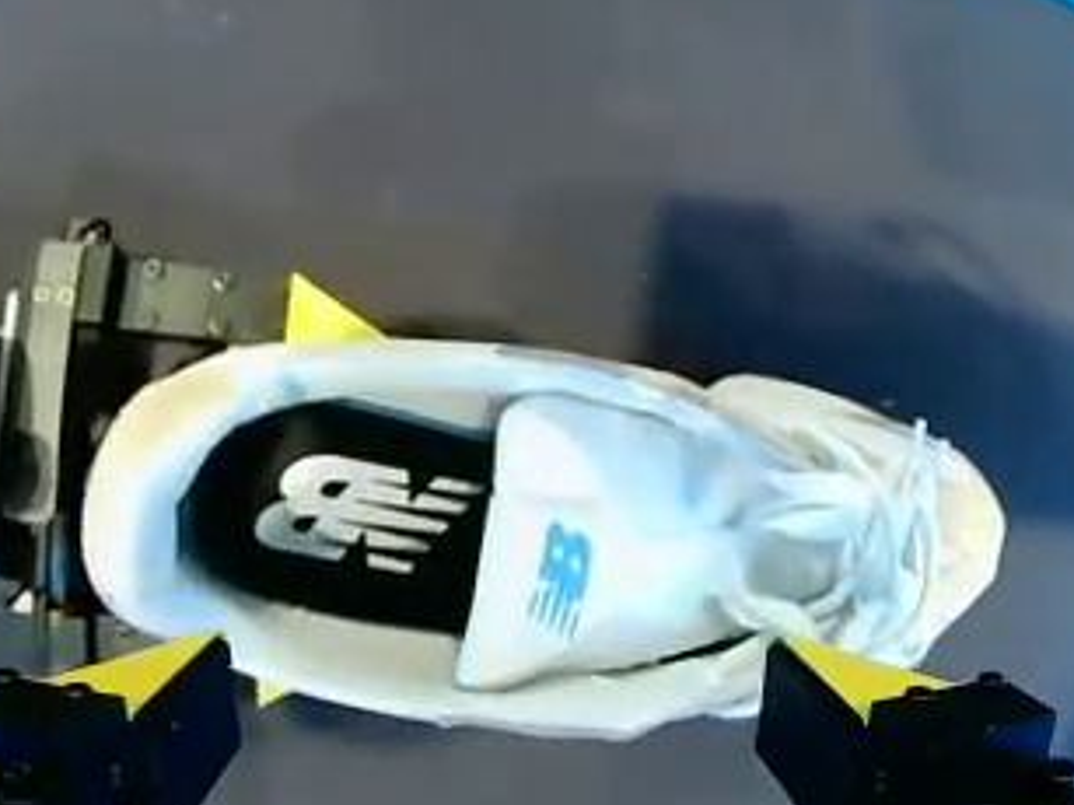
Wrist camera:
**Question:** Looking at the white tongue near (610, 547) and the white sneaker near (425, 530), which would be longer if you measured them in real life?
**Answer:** the white sneaker

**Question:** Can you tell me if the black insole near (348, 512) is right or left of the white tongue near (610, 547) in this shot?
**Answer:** left

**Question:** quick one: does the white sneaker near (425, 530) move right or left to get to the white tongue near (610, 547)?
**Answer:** right

